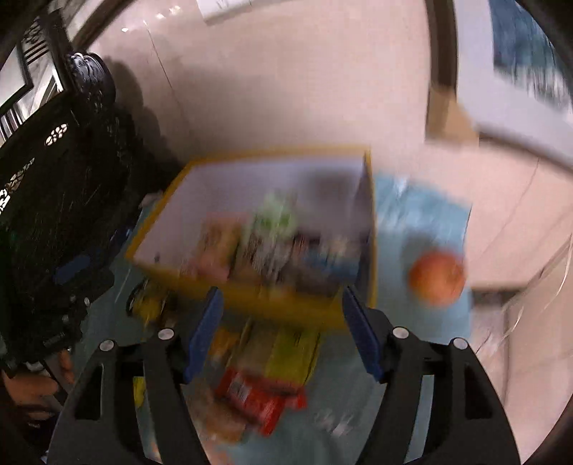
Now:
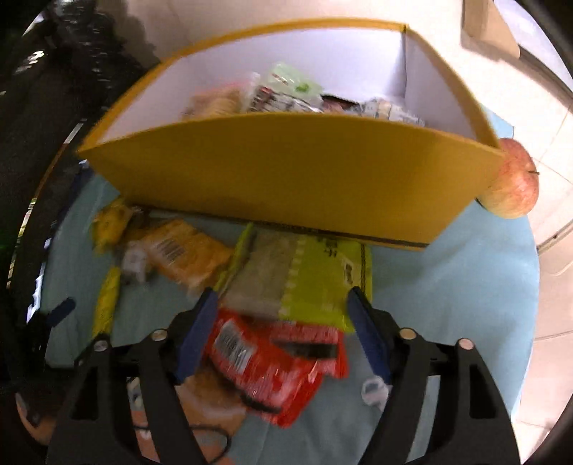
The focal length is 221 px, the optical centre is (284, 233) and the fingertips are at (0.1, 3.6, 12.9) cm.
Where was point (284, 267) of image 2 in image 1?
[268, 347]
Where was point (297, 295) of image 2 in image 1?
[275, 364]
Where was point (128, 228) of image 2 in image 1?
[163, 310]
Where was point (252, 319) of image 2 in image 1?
[249, 374]
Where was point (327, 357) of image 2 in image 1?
[292, 395]
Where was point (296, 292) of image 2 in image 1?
[274, 363]
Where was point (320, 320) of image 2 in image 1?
[286, 378]
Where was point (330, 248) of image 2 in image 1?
[296, 337]
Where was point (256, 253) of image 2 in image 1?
[252, 338]
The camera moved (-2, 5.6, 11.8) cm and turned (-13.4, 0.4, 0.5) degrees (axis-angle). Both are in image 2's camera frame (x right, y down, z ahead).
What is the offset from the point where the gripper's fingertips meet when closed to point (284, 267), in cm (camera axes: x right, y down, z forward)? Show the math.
Same point in image 1: (268, 347)
Lens distortion: too large to triangulate
Depth by eye ≈ 14.5 cm
Right of the camera = (x - centre x) × depth / focal length = (284 - 284) × 14.5 / 221 = 0.0 cm
Down from the camera = (y - centre y) × depth / focal length = (267 - 233) × 14.5 / 221 = 2.2 cm
Offset = (right, down, depth) - fingertips = (0.0, 2.2, 14.5) - (0.1, 3.6, 12.9) = (-0.1, -1.4, 1.6) cm
Between the fingers? no
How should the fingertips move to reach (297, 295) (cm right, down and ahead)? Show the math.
Same point in image 1: (275, 364)
Lens distortion: too large to triangulate
Depth by eye ≈ 12.8 cm
Right of the camera = (x - centre x) × depth / focal length = (297 - 284) × 12.8 / 221 = 0.8 cm
Down from the camera = (y - centre y) × depth / focal length = (295 - 233) × 12.8 / 221 = 3.6 cm
Offset = (right, down, depth) - fingertips = (0.8, 3.6, 12.8) - (0.1, 3.6, 12.9) = (0.7, 0.0, -0.1) cm
Between the fingers? yes
